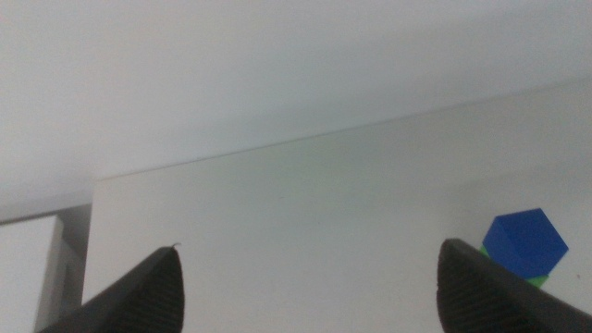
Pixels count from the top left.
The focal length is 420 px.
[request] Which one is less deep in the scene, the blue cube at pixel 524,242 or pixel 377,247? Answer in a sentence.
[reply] Of the two, the blue cube at pixel 524,242 and pixel 377,247, the one nearest the camera is the blue cube at pixel 524,242.
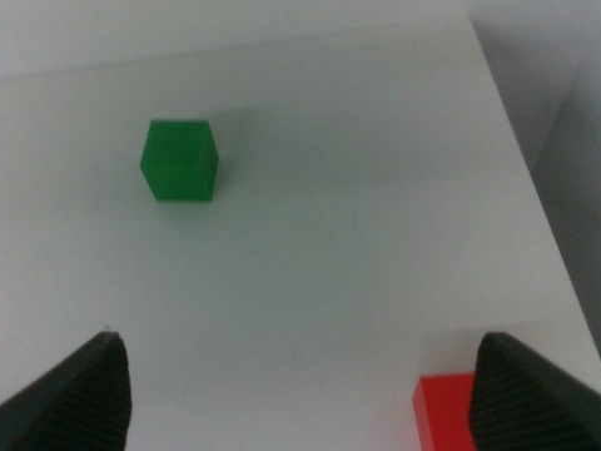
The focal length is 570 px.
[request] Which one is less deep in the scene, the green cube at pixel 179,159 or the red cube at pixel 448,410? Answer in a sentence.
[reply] Of the two, the green cube at pixel 179,159 and the red cube at pixel 448,410, the one nearest the camera is the red cube.
